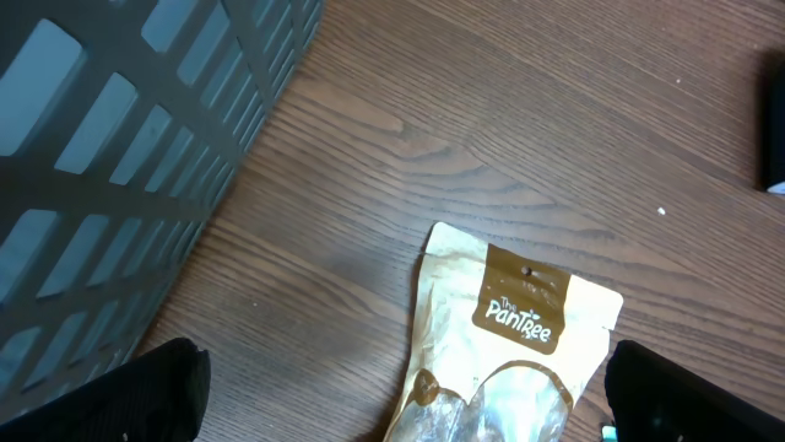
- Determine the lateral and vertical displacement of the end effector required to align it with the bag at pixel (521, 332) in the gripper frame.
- Right 8.9 centimeters; down 11.9 centimeters.
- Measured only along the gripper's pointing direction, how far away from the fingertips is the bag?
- 14.5 centimeters.
